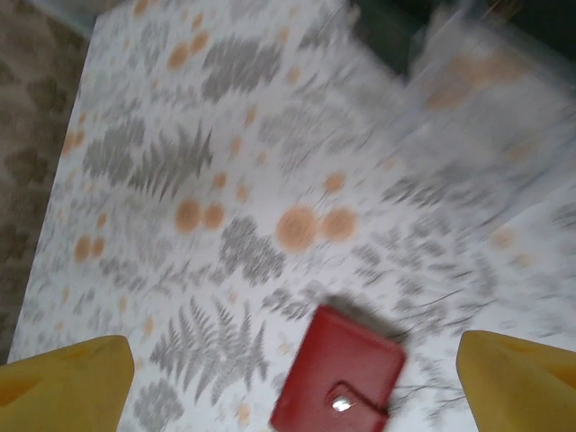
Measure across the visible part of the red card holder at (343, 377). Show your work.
Physical size ≈ 7.4 cm
Opposite edges: (292, 364), (386, 403)
Size in pixels = √((386 - 292)² + (403 - 364)²) = 102 px
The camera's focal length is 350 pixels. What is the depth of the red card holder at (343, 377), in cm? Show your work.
Depth = focal length × physical size / size in pixels = 350 × 7.4 / 102 = 25.4 cm
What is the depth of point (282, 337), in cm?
30.3
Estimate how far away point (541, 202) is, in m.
0.225
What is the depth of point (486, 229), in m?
0.239
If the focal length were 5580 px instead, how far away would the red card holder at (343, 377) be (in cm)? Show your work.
Depth = focal length × physical size / size in pixels = 5580 × 7.4 / 102 = 404.8 cm
